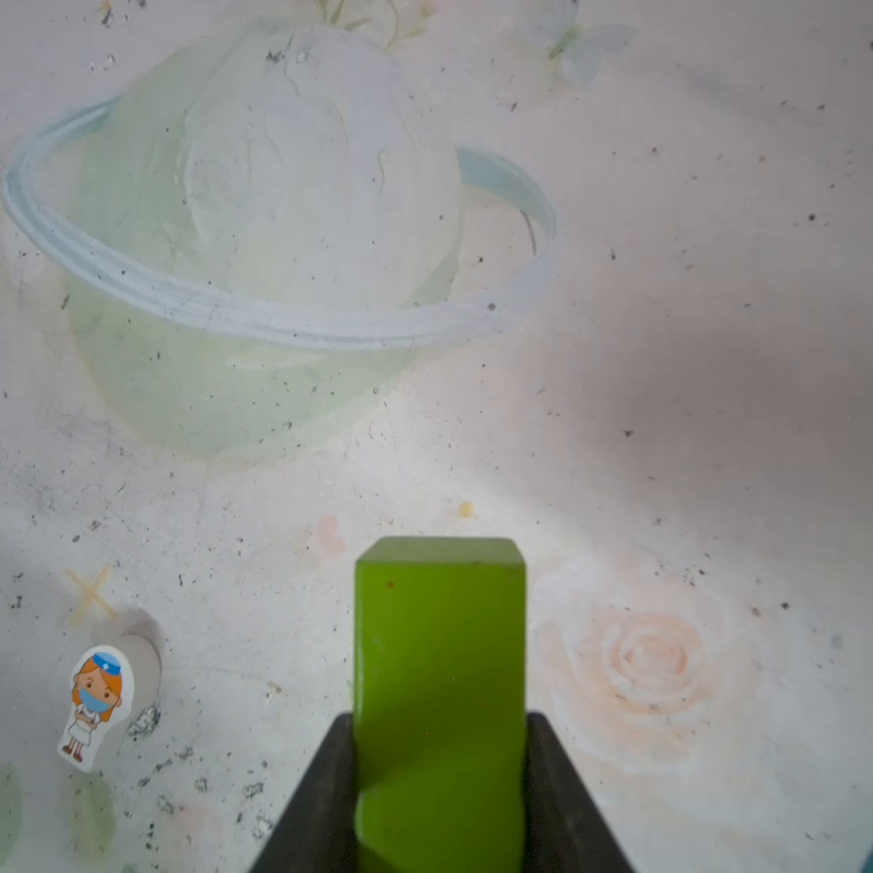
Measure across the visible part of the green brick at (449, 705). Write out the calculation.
True span: about 2.9 cm
Opposite edges: (353, 705), (524, 705)
Span in pixels = 524 - 353 = 171 px
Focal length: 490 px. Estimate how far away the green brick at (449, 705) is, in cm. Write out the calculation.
Distance = focal length * true span / span in pixels = 490 * 2.9 / 171 = 8.3 cm
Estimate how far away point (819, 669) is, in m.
0.174
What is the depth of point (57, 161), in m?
0.244
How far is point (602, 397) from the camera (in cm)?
19.2
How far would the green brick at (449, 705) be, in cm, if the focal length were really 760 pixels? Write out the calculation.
Distance = focal length * true span / span in pixels = 760 * 2.9 / 171 = 12.9 cm
